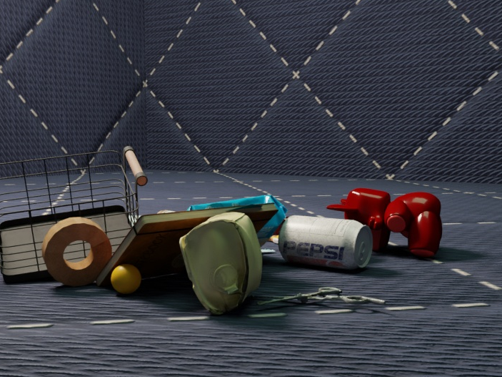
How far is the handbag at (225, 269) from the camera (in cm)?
81.4
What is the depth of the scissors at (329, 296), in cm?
81.9
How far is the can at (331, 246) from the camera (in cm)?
104.9
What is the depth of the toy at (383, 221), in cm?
118.5
